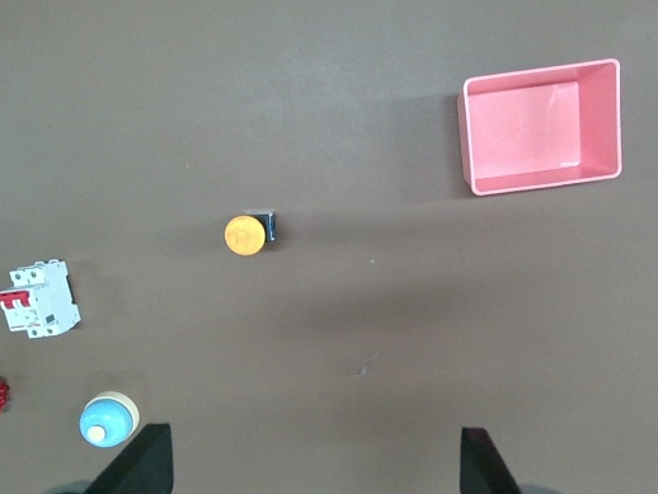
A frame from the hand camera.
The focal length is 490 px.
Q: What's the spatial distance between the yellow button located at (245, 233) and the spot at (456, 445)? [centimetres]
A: 37.3 cm
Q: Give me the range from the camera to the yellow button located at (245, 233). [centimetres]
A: 48.1 cm
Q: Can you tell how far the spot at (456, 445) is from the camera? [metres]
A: 0.599 m
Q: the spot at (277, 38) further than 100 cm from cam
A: no
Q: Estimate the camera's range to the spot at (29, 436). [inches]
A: 24.7 in
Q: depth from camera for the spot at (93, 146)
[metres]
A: 0.549 m
